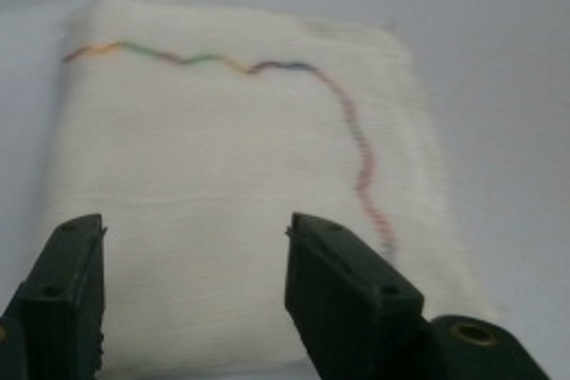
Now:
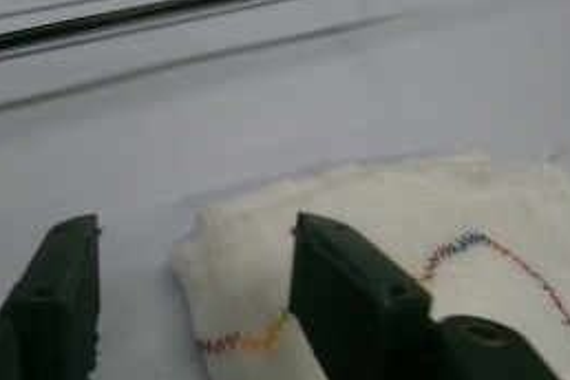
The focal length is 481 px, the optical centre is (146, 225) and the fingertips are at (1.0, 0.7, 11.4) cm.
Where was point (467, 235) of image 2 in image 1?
[298, 62]
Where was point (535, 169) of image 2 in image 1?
[370, 31]
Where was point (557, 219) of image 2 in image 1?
[373, 63]
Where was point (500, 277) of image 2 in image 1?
[313, 100]
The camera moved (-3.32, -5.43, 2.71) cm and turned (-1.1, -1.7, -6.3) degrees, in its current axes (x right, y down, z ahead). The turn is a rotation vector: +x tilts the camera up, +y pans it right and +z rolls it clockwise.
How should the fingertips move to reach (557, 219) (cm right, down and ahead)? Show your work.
Same point in image 1: (373, 63)
Lens distortion: small
Without the rotation = (373, 63) rotated by (1.1, 1.7, 6.3) degrees = (410, 77)
Parallax in x = 410 - 557 = -147 px
Pixels from centre = 410 - 146 = 264 px
Depth = (focal length · move right - pixels from centre · move ahead) / parallax = (481 · (-3.32) - 264 · 2.71) / (-147) = (-1596.92 - 715.44) / (-147) = -2312.36 / (-147) = 15.7 cm
Right of the camera ≈ 13.6 cm
Down from the camera ≈ -0.2 cm
From the fingertips = (right, down, depth) - fingertips = (13.6, -0.2, 15.7) - (1.0, 0.7, 11.4) = (12.6, -0.9, 4.3) cm
If I closed now, would that point be between the fingertips? no
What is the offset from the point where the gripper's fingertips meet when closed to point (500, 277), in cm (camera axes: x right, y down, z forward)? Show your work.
Same point in image 1: (313, 100)
Lens distortion: small
Without the rotation = (313, 100) rotated by (1.1, 1.7, 6.3) degrees = (343, 109)
Parallax in y = 109 - 277 = -168 px
Pixels from centre = 109 - 225 = -116 px
Depth = (focal length · move down - pixels from centre · move ahead) / parallax = (481 · (-5.43) - (-116) · 2.71) / (-168) = (-2611.83 - (-314.36)) / (-168) = -2297.47 / (-168) = 13.7 cm
Right of the camera = (x - centre x) · depth / focal length = (500 - 146) · 13.7 / 481 = 10.1 cm
Down from the camera = (y - centre y) · depth / focal length = (277 - 225) · 13.7 / 481 = 1.5 cm
From the fingertips = (right, down, depth) - fingertips = (10.1, 1.5, 13.7) - (1.0, 0.7, 11.4) = (9.1, 0.8, 2.3) cm
If I closed now, would that point be between the fingertips? no
